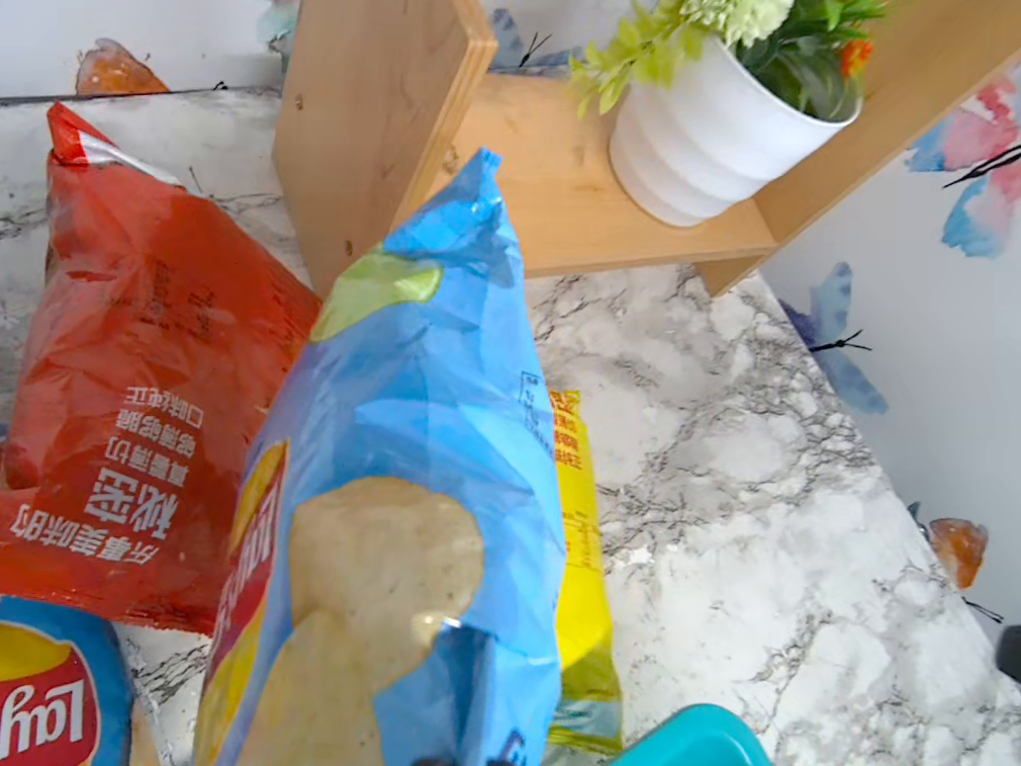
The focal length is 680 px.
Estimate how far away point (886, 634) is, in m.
0.53
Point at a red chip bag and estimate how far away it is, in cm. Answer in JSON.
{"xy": [172, 321], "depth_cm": 27.3}
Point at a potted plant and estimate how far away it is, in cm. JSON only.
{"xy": [738, 63], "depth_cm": 37.5}
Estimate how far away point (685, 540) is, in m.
0.48
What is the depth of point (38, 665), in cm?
24.8
